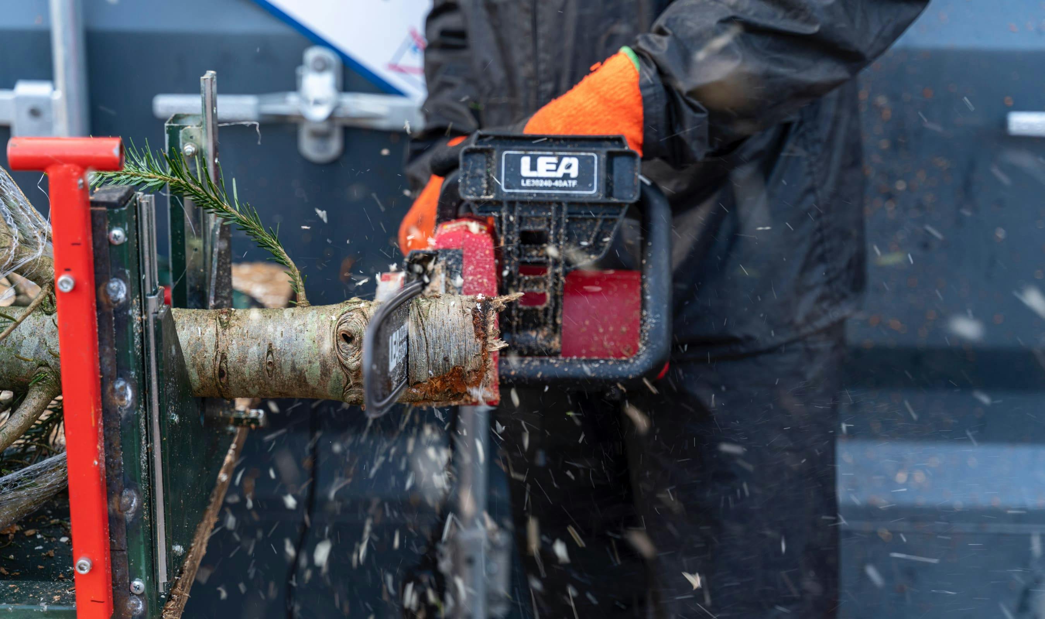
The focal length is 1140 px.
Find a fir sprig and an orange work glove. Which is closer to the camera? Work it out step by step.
Fir sprig: pixel (205, 199), depth ≈ 101.9 cm
Orange work glove: pixel (560, 118), depth ≈ 117.3 cm
Comparison: 101.9 < 117.3
Closer to the camera: fir sprig
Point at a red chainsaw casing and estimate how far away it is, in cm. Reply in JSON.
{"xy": [582, 295], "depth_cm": 108.3}
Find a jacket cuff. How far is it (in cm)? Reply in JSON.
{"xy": [652, 110], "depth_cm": 116.9}
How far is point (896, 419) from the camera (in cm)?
150.7
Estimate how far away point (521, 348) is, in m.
1.07
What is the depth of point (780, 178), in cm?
125.6
